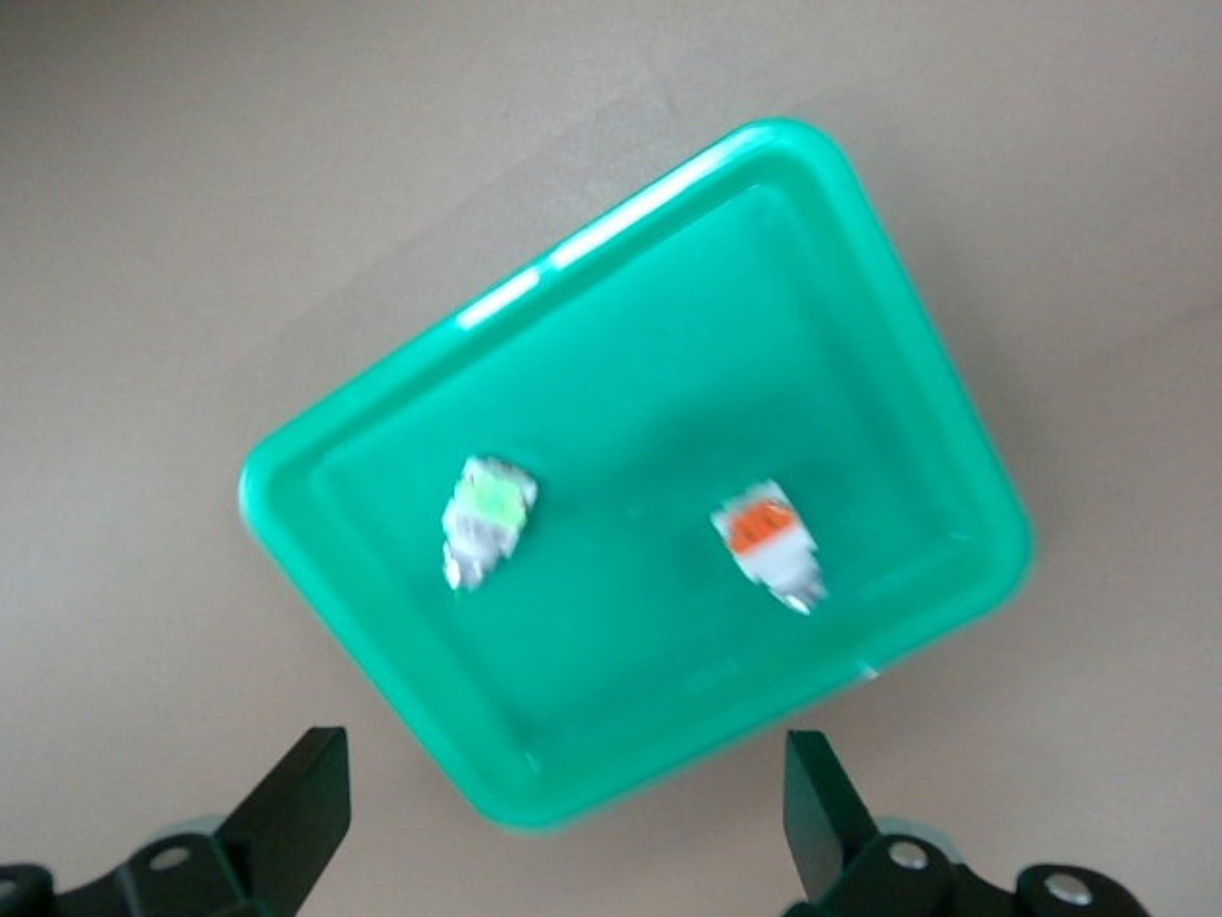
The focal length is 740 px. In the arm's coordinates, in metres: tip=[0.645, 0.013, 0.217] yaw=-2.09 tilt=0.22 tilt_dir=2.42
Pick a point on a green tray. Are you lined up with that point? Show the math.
Green tray: at (728, 335)
Where the gripper would land: (615, 453)
Offset right in the picture ≈ 0.056 m
Offset up in the picture ≈ 0.059 m
Picture right, in the arm's axes = (cos(yaw), sin(yaw)) = (cos(-2.09), sin(-2.09)) = (-0.496, -0.868)
Picture up, in the arm's axes = (-sin(yaw), cos(yaw)) = (0.868, -0.496)
Move = offset right × picture right + offset up × picture up = 0.056 × (-0.496, -0.868) + 0.059 × (0.868, -0.496) = (0.023, -0.078) m
Target = tip + move = (0.645, 0.013) + (0.023, -0.078) = (0.668, -0.065) m
Distance to move = √(0.023² + (-0.078)²) = 0.081 m
Lined up (within 0.02 m)? 0.081 ≥ 0.02, so no
